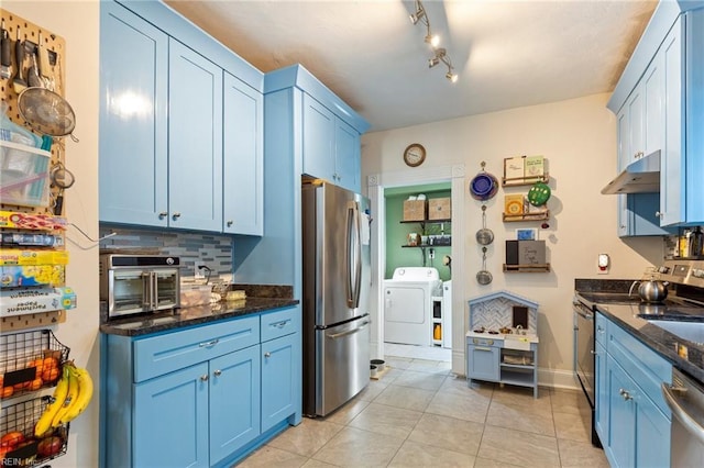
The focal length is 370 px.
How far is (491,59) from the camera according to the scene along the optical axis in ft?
8.68

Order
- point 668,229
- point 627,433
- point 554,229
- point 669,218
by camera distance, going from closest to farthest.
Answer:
point 627,433, point 669,218, point 668,229, point 554,229

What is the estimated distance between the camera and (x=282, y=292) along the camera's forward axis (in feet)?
8.68

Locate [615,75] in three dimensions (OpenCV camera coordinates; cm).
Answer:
(203, -122, 287)

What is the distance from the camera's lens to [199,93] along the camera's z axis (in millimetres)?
2217

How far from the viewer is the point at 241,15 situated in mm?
2184

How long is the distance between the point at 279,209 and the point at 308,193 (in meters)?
0.24

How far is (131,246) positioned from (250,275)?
836 millimetres

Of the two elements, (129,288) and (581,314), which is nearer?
(129,288)

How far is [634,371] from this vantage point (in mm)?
1556

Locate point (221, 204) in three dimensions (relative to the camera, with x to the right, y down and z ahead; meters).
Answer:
(-0.83, -0.18, 2.37)

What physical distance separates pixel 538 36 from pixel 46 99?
2.63 m

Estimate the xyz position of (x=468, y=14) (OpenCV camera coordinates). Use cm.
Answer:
(66, -126, 214)

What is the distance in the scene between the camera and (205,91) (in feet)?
7.38

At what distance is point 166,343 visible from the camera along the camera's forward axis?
66.1 inches

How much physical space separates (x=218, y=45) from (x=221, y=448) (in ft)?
7.57

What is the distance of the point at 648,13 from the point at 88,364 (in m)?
3.36

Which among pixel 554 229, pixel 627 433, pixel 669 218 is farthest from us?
pixel 554 229

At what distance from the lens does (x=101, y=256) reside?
1808mm

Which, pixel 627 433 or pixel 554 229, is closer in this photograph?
pixel 627 433

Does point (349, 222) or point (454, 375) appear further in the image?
point (454, 375)

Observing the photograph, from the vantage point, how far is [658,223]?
2721mm

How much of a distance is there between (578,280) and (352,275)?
1983mm
